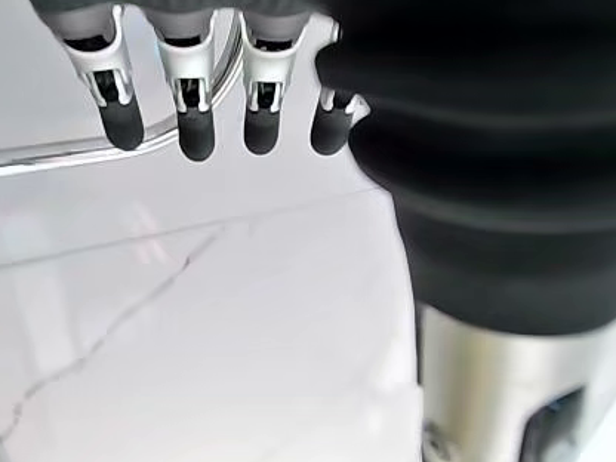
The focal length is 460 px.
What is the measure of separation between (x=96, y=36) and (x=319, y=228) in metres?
0.519

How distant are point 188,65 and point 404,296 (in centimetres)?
67.4

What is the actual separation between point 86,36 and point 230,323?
0.540 meters

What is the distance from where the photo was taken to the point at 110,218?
1.536 ft

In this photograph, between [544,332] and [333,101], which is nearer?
[544,332]

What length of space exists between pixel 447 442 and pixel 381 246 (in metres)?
0.613

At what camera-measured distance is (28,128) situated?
39.6 cm

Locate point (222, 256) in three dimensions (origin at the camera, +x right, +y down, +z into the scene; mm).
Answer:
(-105, 32, 559)

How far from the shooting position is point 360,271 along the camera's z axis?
69.0 centimetres

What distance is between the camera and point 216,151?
497 mm

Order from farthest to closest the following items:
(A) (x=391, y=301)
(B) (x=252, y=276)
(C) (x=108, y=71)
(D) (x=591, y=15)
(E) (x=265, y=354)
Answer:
(A) (x=391, y=301)
(E) (x=265, y=354)
(B) (x=252, y=276)
(C) (x=108, y=71)
(D) (x=591, y=15)

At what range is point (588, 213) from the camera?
0.180ft

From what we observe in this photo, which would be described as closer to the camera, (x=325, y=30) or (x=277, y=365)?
(x=325, y=30)

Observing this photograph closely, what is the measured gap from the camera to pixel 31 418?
522 mm

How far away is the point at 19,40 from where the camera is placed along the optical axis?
367 mm

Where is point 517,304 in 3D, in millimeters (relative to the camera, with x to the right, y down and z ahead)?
(27, 10, 64)

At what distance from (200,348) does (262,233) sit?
18.1 cm

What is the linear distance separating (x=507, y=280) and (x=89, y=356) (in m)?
0.563

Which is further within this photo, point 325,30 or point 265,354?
point 265,354

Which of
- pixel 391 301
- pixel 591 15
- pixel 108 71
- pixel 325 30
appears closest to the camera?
pixel 591 15

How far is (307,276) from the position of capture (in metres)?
0.642

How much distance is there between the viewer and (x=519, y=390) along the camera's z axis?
0.236 ft

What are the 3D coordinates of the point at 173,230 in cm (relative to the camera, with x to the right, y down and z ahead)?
(-15.2, -0.1, 51.0)
